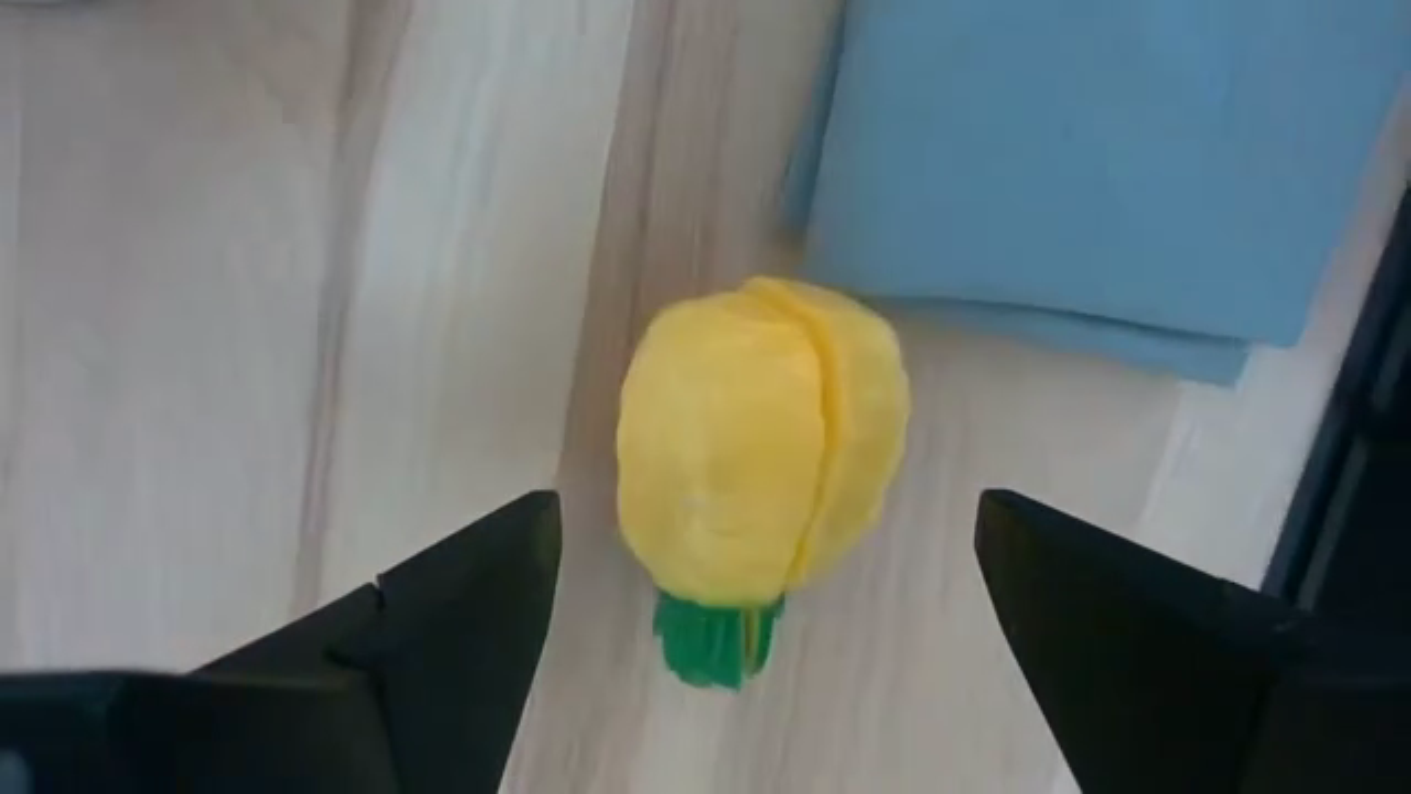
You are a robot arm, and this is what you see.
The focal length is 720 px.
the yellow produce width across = 44 mm
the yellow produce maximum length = 76 mm
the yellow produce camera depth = 109 mm
